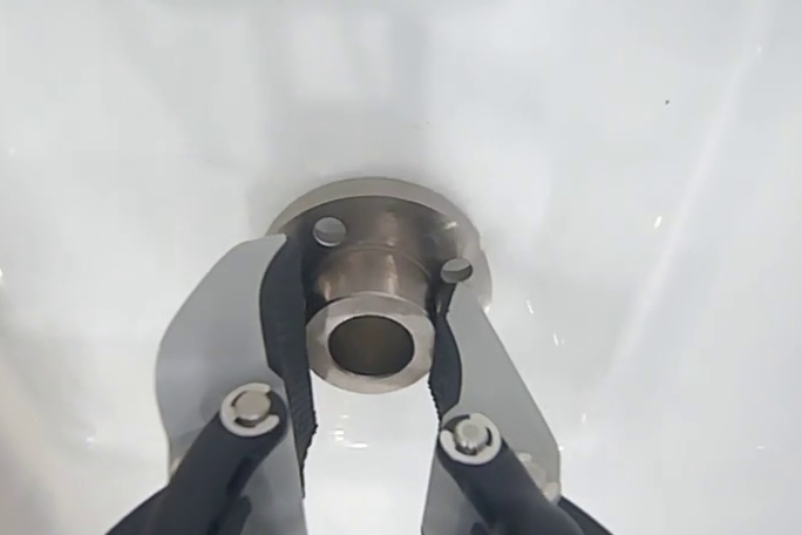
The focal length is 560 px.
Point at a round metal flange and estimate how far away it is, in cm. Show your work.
Location: (378, 241)
Opposite edges: (356, 178), (418, 378)
Apparent size = √((418 − 356)² + (378 − 178)²) = 209 px
True size ≈ 4.9 cm
Depth = focal length × true size / apparent size = 560 × 4.9 / 209 = 13.1 cm
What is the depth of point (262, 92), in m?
0.111
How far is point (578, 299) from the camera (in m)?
0.144
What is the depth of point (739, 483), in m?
0.176
